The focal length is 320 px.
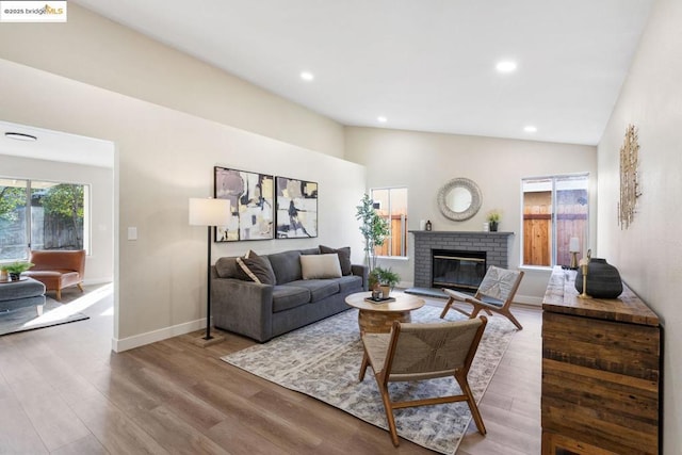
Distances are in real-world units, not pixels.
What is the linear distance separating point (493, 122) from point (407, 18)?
2.70 meters

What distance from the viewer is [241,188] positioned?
4.44m

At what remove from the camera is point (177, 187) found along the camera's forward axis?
12.4ft

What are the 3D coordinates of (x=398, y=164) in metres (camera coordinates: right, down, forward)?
(1.18, -1.30, 6.65)

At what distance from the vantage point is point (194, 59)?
14.5ft

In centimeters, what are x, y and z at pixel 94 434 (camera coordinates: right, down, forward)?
(-153, 128, 200)

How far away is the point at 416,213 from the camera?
645cm

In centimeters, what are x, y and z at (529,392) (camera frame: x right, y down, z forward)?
(147, 129, 253)

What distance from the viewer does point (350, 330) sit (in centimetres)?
390

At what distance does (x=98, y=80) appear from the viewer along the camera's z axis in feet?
11.6

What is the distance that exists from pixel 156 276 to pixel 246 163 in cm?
188

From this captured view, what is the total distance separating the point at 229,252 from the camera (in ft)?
14.2

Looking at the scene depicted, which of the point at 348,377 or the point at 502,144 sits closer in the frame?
the point at 348,377

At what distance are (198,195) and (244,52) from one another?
188 centimetres

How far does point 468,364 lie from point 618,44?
8.03 ft

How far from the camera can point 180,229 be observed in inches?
149

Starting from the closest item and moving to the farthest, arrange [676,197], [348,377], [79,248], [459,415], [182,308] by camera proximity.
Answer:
1. [676,197]
2. [459,415]
3. [348,377]
4. [182,308]
5. [79,248]

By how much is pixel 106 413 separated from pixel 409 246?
5372 millimetres

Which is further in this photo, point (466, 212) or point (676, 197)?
point (466, 212)

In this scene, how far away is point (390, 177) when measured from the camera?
267 inches

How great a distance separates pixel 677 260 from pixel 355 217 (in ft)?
18.2

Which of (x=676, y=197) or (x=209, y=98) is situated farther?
(x=209, y=98)

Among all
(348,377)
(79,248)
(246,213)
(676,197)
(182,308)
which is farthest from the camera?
(79,248)
